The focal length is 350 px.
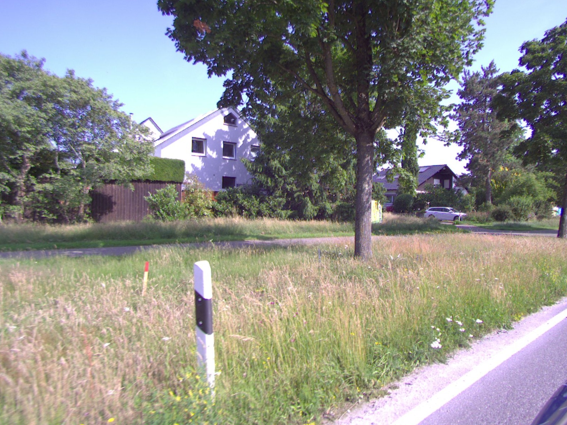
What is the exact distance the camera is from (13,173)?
14.4 metres

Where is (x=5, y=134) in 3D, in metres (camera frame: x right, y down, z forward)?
(-10.42, -2.81, 13.45)

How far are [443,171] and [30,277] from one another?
5938 cm

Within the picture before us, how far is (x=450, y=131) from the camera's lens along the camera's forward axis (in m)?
6.90

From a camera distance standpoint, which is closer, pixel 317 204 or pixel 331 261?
pixel 331 261

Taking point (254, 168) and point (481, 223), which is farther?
point (481, 223)

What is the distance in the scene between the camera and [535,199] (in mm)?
29778

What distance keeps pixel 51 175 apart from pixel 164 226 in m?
6.09

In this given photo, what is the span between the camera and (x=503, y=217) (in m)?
28.0

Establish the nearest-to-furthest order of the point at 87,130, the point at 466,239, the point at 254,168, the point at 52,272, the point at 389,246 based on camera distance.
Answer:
the point at 52,272, the point at 389,246, the point at 466,239, the point at 87,130, the point at 254,168

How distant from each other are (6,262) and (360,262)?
22.1ft

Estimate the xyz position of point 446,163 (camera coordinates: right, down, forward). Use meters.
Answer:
(25.12, -7.19, 53.95)

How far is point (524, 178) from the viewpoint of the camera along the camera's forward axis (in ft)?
99.3

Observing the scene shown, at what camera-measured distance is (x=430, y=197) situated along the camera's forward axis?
4225 cm

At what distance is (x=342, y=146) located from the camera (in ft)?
29.3

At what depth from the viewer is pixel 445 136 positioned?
6.85 meters

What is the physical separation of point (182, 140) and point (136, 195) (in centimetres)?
697

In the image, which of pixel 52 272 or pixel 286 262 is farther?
pixel 286 262

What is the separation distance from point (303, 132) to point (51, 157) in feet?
50.7

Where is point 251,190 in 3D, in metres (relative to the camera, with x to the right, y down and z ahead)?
(-2.13, -1.40, 23.45)

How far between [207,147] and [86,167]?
13877 millimetres

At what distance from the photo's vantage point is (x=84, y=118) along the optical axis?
15388 mm

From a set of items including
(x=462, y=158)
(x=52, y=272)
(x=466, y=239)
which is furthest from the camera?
(x=462, y=158)
